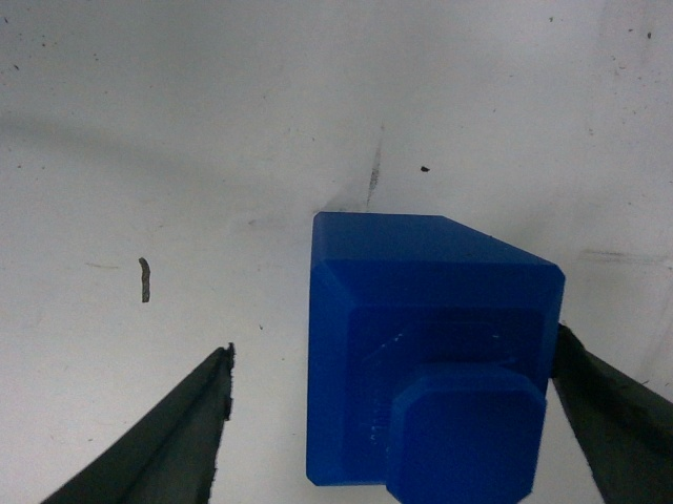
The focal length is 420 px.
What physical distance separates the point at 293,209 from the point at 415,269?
75mm

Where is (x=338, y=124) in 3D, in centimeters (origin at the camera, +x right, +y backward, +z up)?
(0.0, -13.6, 4.3)

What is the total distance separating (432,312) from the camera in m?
0.07

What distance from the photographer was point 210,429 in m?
0.09

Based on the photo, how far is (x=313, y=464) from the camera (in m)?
0.08

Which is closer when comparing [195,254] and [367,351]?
[367,351]

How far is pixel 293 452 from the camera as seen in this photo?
0.531ft

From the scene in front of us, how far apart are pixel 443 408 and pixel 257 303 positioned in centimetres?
9.5

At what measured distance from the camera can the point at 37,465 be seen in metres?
0.16

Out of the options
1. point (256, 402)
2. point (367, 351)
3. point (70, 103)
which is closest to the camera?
point (367, 351)

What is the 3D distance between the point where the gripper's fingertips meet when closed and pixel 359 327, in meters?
0.03

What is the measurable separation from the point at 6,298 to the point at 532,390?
163 mm

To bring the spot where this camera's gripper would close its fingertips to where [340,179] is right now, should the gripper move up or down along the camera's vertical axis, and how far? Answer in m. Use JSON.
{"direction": "up", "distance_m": 0.049}

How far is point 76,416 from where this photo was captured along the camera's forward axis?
153 millimetres

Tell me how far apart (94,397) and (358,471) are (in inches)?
4.75

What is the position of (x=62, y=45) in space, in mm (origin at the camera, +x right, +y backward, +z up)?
(-83, -126, 64)

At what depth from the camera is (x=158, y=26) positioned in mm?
126

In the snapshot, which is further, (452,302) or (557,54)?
(557,54)

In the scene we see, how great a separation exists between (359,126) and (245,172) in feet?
0.13

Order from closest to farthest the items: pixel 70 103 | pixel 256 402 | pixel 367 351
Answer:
pixel 367 351
pixel 70 103
pixel 256 402

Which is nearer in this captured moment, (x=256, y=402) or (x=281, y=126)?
(x=281, y=126)

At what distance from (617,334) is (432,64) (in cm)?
12.3

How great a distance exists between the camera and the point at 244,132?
0.443 feet

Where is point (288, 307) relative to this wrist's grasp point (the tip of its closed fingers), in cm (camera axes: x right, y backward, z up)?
(-2.5, -4.9, 0.5)

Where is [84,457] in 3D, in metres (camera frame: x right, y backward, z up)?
(-0.095, -0.157, -0.076)

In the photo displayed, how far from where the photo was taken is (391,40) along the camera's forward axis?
13.2cm

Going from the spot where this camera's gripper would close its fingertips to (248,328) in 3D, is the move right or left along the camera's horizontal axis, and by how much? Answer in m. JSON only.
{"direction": "left", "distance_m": 0.039}
